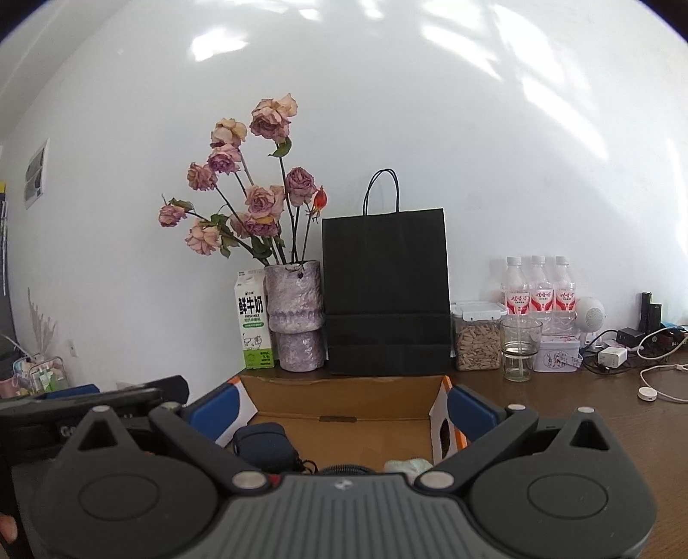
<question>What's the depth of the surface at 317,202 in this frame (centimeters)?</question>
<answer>53.3 centimeters</answer>
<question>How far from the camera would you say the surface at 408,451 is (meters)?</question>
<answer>0.385 meters</answer>
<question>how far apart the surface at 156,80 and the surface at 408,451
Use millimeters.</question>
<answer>1354 millimeters</answer>
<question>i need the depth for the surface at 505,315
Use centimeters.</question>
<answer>58.8 centimeters</answer>
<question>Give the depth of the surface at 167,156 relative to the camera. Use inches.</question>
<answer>32.6 inches</answer>
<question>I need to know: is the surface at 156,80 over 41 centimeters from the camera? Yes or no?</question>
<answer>yes</answer>
